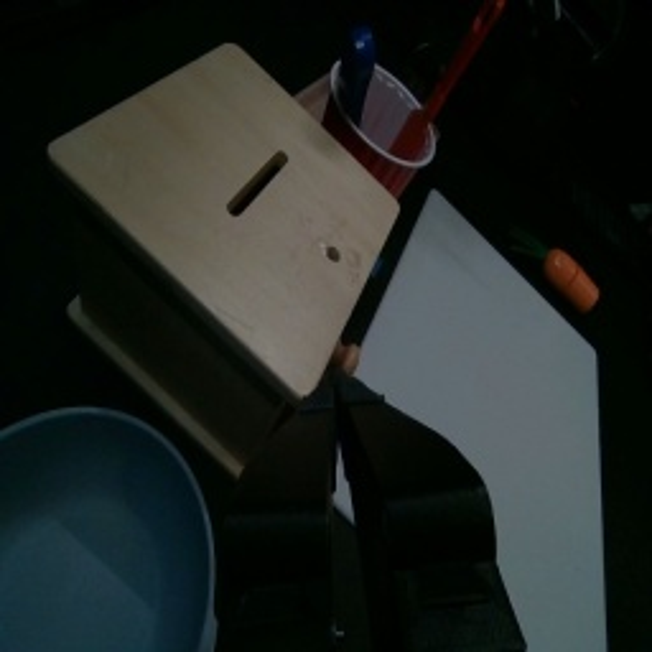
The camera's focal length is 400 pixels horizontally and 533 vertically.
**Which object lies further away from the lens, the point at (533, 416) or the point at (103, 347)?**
point at (533, 416)

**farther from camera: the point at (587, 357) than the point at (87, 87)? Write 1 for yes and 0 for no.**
1

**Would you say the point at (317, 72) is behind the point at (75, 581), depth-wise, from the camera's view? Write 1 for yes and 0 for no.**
1

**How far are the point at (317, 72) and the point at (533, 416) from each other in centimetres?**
38.8

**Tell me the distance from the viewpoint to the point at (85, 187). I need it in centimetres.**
17.1

